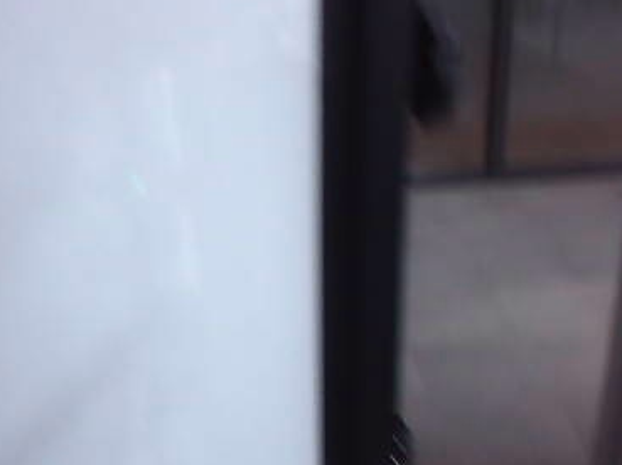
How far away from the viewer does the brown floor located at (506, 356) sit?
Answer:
2.03 m
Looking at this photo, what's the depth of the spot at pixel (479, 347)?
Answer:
2.07 m
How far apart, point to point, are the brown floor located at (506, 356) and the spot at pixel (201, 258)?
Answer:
1.81 m
